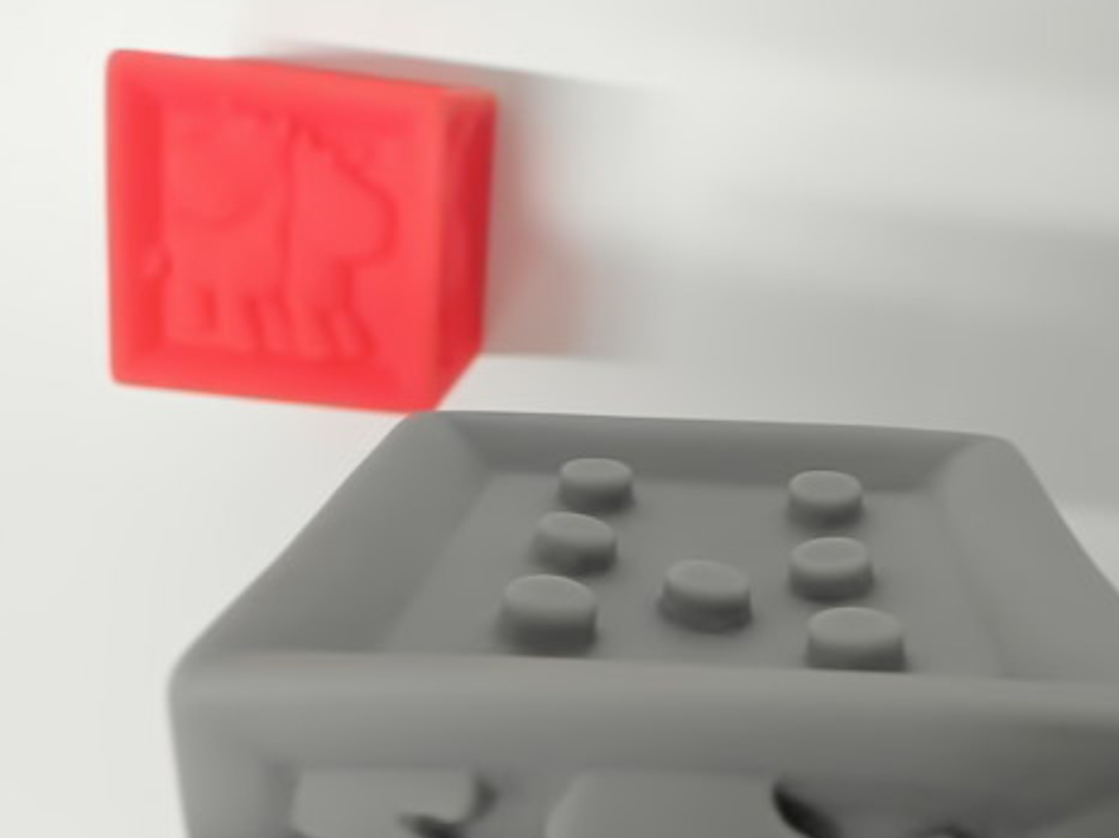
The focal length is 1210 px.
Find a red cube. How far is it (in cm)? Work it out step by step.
Location: (301, 207)
Edges: (280, 397), (305, 68)
Size in pixels = √((305 − 280)² + (397 − 68)²) = 330 px
Actual size ≈ 5.4 cm
Distance = focal length × actual size / size in pixels = 1210 × 5.4 / 330 = 19.8 cm
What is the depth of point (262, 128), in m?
0.198
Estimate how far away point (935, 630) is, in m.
0.080
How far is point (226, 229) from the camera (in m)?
0.203
